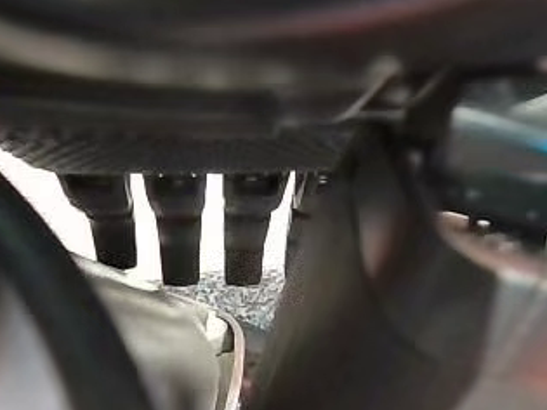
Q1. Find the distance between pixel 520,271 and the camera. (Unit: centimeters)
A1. Approx. 6 cm

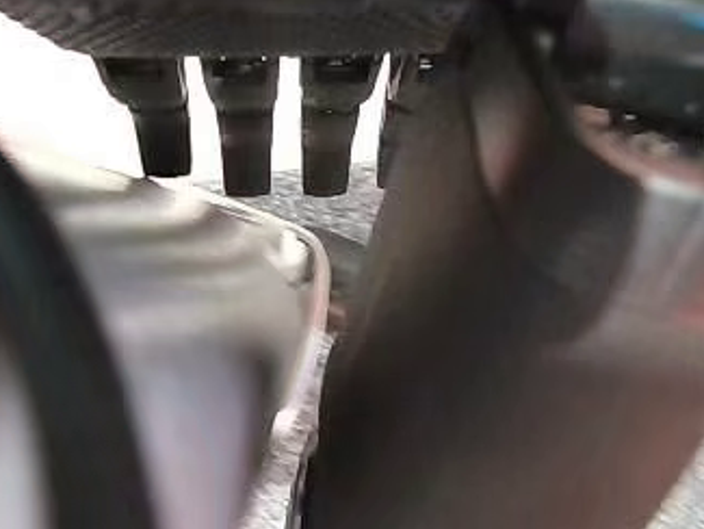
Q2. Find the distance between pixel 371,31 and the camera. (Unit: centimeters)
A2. Approx. 8 cm

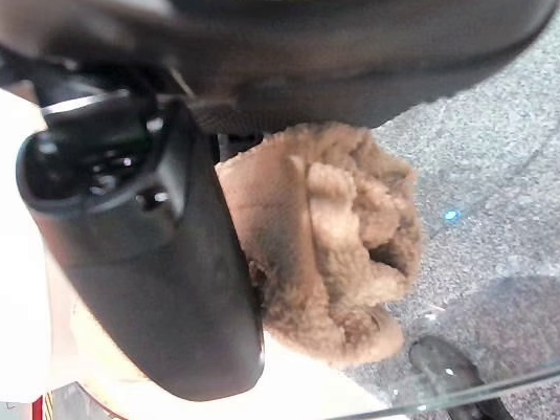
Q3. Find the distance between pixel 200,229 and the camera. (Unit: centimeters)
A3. Approx. 6 cm

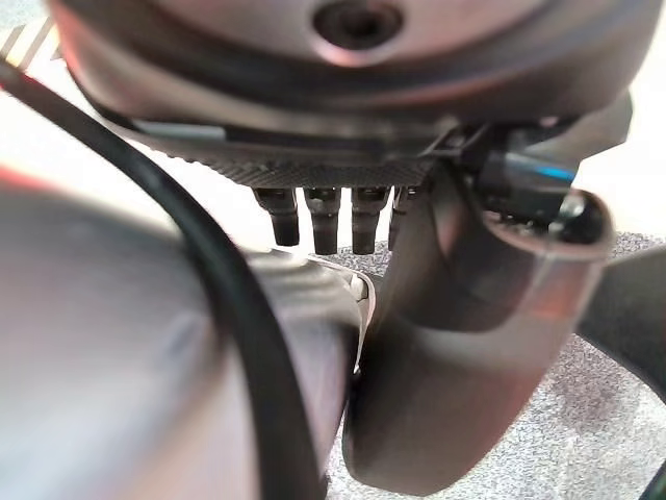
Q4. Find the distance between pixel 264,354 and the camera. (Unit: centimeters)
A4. Approx. 6 cm

